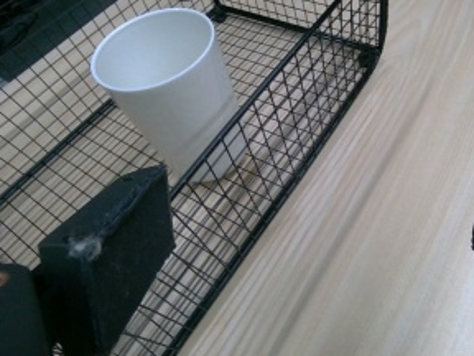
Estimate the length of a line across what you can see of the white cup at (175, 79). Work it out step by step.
Physical span ≈ 6.4 cm
Edge pixels: (129, 118), (216, 45)
Span in pixels = √((216 - 129)² + (118 - 45)²) = 114 px
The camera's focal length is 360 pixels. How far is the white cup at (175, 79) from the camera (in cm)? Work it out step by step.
Depth = focal length × physical span / span in pixels = 360 × 6.4 / 114 = 20.2 cm
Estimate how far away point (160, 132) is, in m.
0.21
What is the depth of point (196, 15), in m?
0.22
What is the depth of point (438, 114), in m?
0.29
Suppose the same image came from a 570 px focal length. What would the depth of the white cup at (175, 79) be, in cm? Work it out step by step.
Depth = focal length × physical span / span in pixels = 570 × 6.4 / 114 = 32.0 cm
